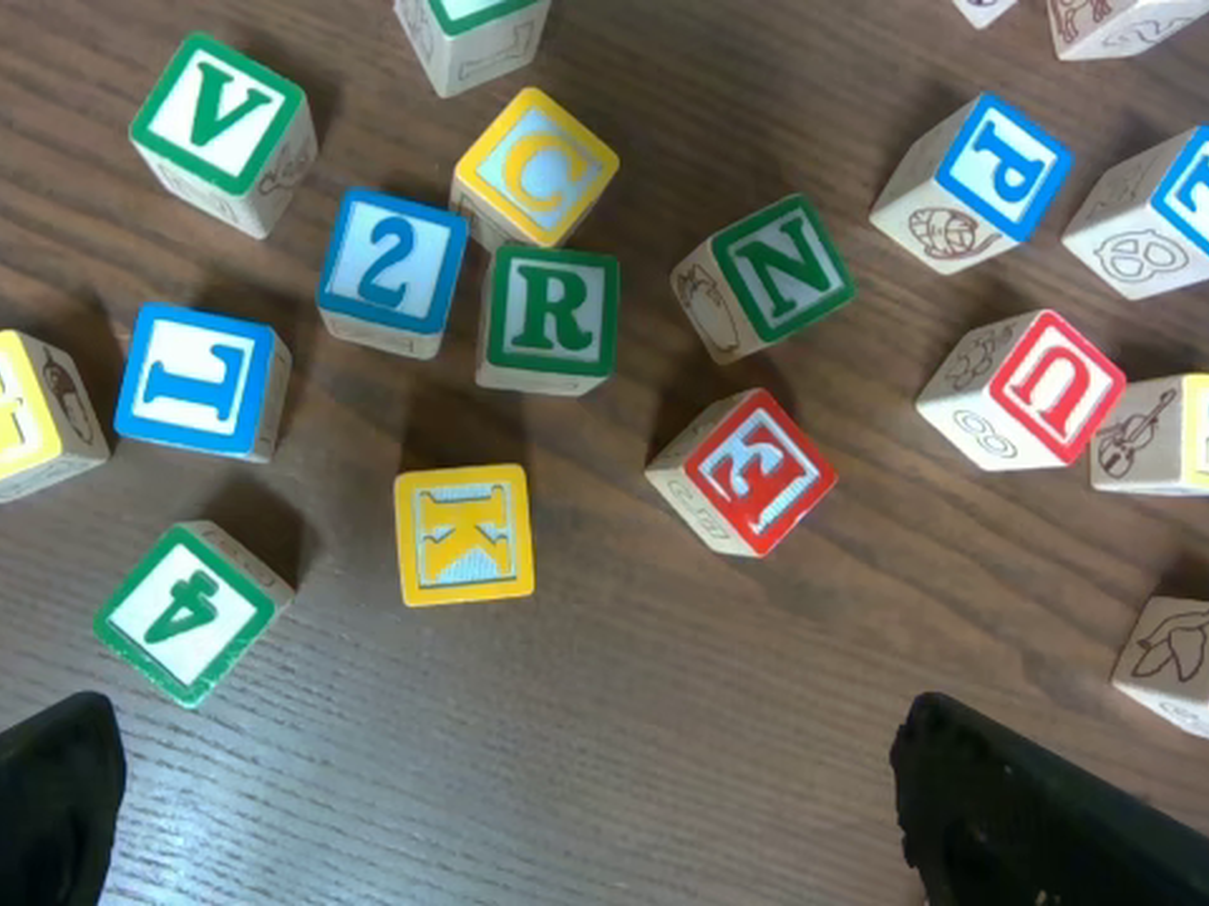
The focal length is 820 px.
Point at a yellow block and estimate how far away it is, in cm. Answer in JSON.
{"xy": [464, 554], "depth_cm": 18.5}
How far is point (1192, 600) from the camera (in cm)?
24.0
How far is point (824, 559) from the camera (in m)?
0.23
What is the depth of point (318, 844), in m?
0.21
